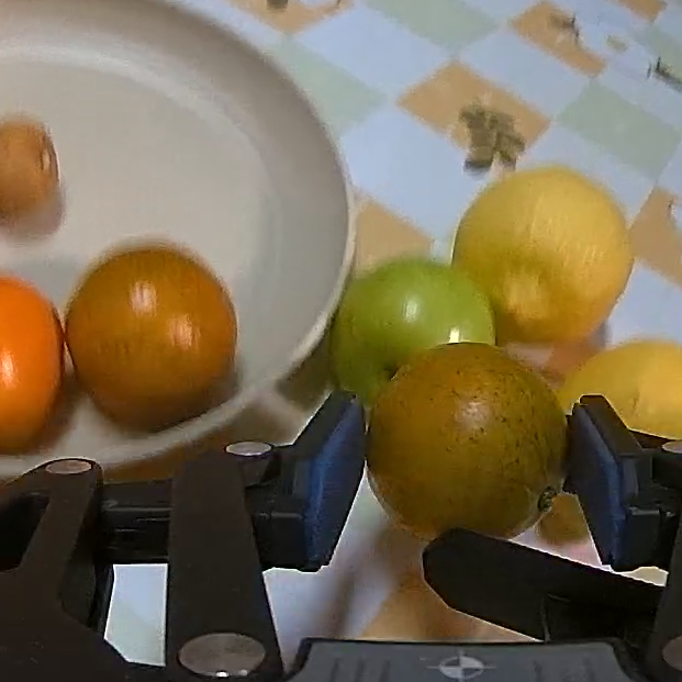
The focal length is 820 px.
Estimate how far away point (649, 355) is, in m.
0.217
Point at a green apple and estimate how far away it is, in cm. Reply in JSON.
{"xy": [405, 306], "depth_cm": 21.2}
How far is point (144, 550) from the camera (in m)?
0.091
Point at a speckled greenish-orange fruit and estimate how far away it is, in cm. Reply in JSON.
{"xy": [467, 435], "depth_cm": 14.3}
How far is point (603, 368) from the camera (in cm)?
21.8
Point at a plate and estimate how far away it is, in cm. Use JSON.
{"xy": [186, 137], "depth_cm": 27.0}
